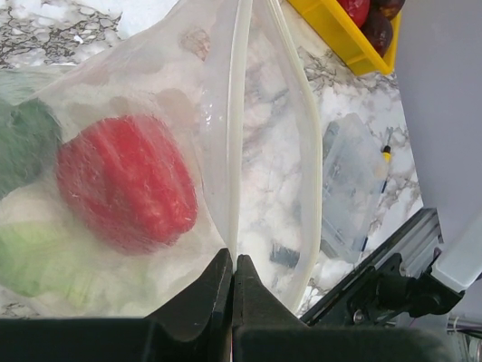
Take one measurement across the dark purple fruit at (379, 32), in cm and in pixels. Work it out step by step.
True span: about 5.7 cm
Edges: (368, 17), (389, 44)
Apparent span = sqrt((389 - 368)^2 + (44 - 17)^2) = 34 px
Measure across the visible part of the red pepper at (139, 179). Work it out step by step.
True span: about 7.3 cm
Edges: (74, 212), (182, 158)
Apparent span = sqrt((182 - 74)^2 + (212 - 158)^2) = 121 px
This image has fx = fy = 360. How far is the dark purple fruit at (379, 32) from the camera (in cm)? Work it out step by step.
Distance = focal length * true span / apparent span = 360 * 5.7 / 34 = 60.4 cm
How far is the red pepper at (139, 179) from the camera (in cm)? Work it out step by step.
Distance = focal length * true span / apparent span = 360 * 7.3 / 121 = 21.7 cm
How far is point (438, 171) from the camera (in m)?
0.791
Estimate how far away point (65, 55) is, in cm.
31.7
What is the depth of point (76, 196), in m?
0.212
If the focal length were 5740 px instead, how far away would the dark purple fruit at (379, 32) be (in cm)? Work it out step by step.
Distance = focal length * true span / apparent span = 5740 * 5.7 / 34 = 962.3 cm
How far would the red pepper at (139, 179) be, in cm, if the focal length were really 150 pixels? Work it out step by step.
Distance = focal length * true span / apparent span = 150 * 7.3 / 121 = 9.0 cm
